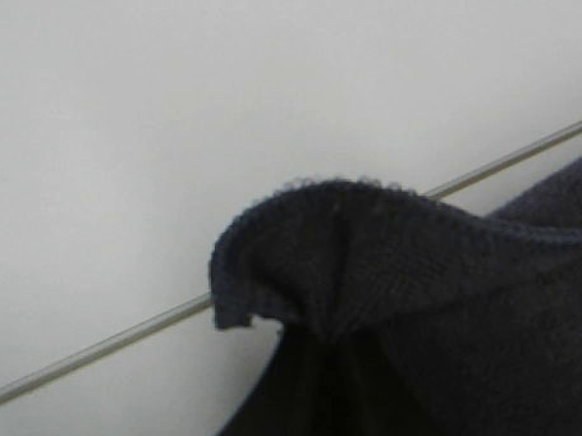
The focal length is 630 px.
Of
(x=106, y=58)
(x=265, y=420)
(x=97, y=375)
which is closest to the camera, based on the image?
(x=265, y=420)

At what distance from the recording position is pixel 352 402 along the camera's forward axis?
9.0cm

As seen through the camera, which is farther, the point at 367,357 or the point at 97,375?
the point at 97,375

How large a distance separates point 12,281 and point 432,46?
0.165 m

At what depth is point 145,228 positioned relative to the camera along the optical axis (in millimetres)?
205

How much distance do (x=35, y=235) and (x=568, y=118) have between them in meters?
0.180

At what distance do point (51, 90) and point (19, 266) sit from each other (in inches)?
2.85

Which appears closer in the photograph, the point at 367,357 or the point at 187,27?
the point at 367,357

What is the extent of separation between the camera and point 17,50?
0.252 metres

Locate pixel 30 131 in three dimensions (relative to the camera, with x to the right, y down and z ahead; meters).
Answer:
(-0.092, -0.031, 0.230)

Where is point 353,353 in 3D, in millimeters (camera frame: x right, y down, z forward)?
(10, 22, 103)

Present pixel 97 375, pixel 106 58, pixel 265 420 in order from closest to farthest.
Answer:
pixel 265 420
pixel 97 375
pixel 106 58

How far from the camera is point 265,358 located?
0.181m

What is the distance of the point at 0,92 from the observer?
24.1cm

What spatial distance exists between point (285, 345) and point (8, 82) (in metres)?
0.187

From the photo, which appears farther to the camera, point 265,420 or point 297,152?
point 297,152

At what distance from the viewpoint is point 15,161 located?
0.224 meters

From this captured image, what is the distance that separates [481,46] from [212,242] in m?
0.122

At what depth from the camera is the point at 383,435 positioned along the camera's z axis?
8.0cm

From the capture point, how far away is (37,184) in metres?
0.218

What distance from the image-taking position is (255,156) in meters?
0.215

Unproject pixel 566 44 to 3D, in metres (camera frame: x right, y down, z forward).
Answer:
(0.101, -0.064, 0.226)

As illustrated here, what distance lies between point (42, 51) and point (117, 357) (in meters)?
0.131
